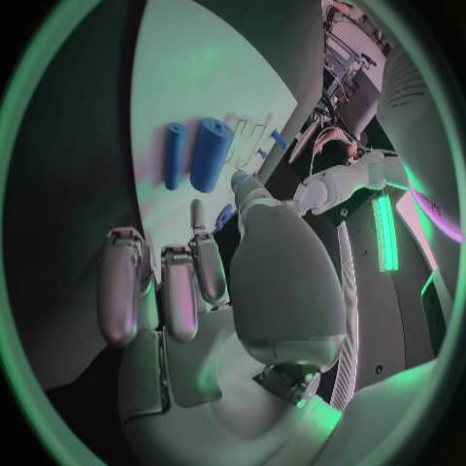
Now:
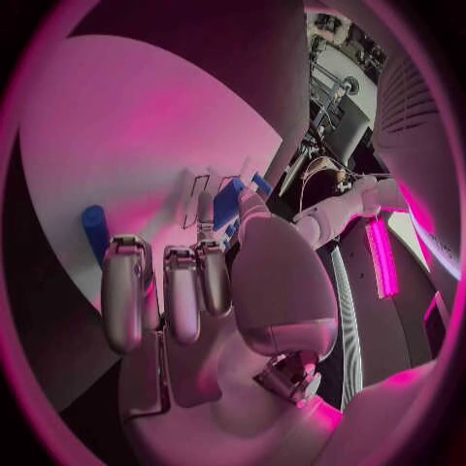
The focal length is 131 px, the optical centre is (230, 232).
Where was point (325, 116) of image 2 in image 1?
[339, 86]
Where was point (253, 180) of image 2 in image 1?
[272, 135]
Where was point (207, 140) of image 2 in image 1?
[246, 93]
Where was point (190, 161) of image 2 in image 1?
[234, 106]
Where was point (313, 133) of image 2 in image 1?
[326, 102]
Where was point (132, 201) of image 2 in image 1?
[193, 127]
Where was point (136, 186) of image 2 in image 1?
[199, 116]
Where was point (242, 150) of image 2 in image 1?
[266, 106]
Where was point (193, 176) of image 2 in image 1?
[237, 117]
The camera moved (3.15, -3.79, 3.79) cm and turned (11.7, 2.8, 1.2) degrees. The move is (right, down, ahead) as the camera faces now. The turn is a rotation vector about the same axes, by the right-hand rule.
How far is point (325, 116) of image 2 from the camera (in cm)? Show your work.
Same point in image 1: (339, 86)
Lens distortion: too large to triangulate
Depth by eye ≈ 88.7 cm
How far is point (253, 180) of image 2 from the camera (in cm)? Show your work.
Same point in image 1: (272, 135)
Lens distortion: too large to triangulate
Depth by eye ≈ 25.1 cm
